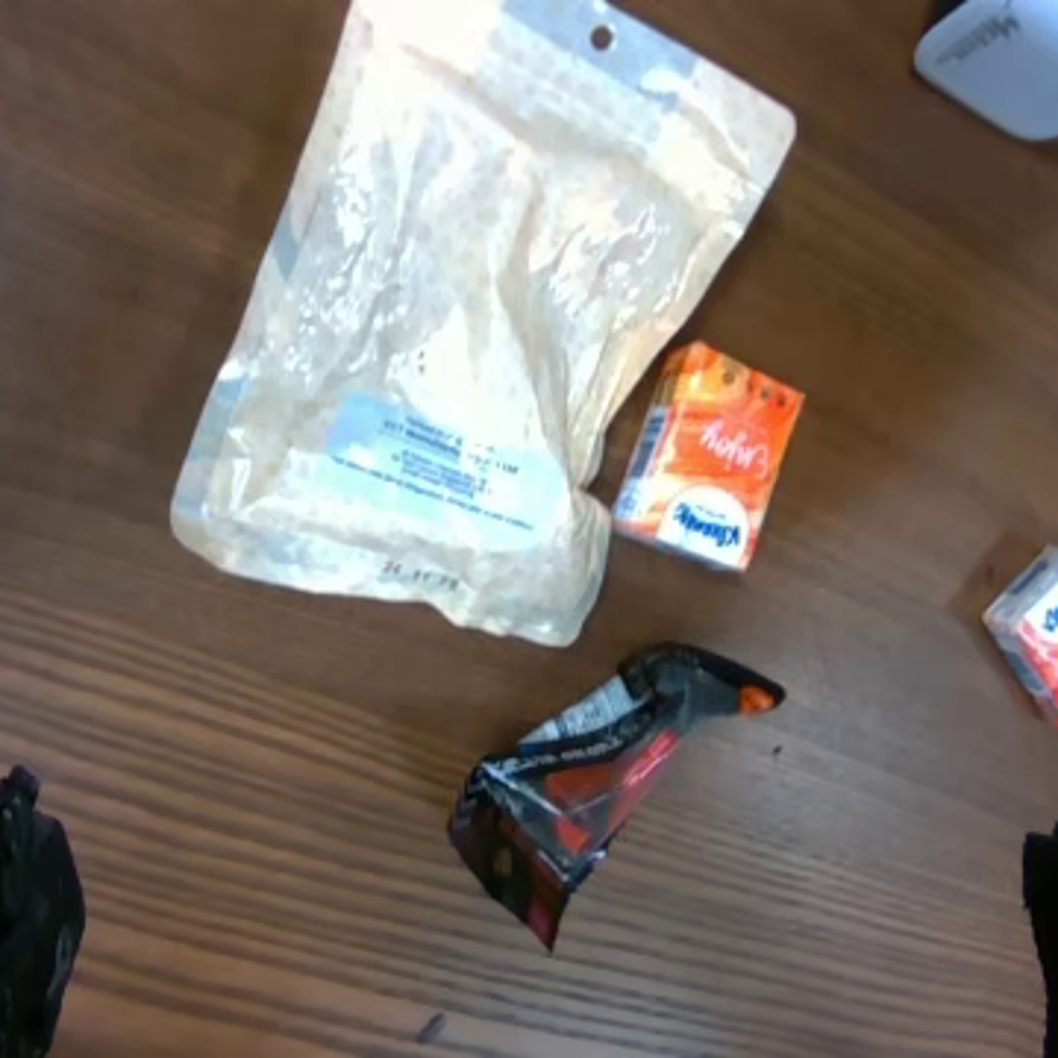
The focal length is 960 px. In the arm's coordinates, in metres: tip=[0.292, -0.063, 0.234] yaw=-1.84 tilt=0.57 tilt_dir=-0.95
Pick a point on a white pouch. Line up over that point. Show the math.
White pouch: pixel (459, 324)
Spot straight below the gripper: (289, 608)
Gap right in the picture ≈ 0.051 m
Gap up in the picture ≈ 0.095 m
Picture right, in the arm's axes = (cos(yaw), sin(yaw)) = (cos(-1.84), sin(-1.84)) = (-0.266, -0.964)
Picture up, in the arm's axes = (-sin(yaw), cos(yaw)) = (0.964, -0.266)
Move = gap right × picture right + gap up × picture up = 0.051 × (-0.266, -0.964) + 0.095 × (0.964, -0.266) = (0.078, -0.074) m
Goal = tip + move = (0.292, -0.063) + (0.078, -0.074) = (0.370, -0.137) m
Distance to move = √(0.078² + (-0.074)²) = 0.108 m
Lined up already (within 0.02 m)? 0.108 ≥ 0.02, so no
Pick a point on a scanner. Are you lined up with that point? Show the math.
Scanner: pixel (1044, 54)
Spot straight below the gripper: (289, 608)
Gap right in the picture ≈ 0.289 m
Gap up in the picture ≈ 0.222 m
Picture right, in the arm's axes = (cos(yaw), sin(yaw)) = (cos(-1.84), sin(-1.84)) = (-0.266, -0.964)
Picture up, in the arm's axes = (-sin(yaw), cos(yaw)) = (0.964, -0.266)
Move = gap right × picture right + gap up × picture up = 0.289 × (-0.266, -0.964) + 0.222 × (0.964, -0.266) = (0.137, -0.338) m
Goal = tip + move = (0.292, -0.063) + (0.137, -0.338) = (0.429, -0.401) m
Distance to move = √(0.137² + (-0.338)²) = 0.365 m
Lined up (within 0.02 m)? 0.365 ≥ 0.02, so no
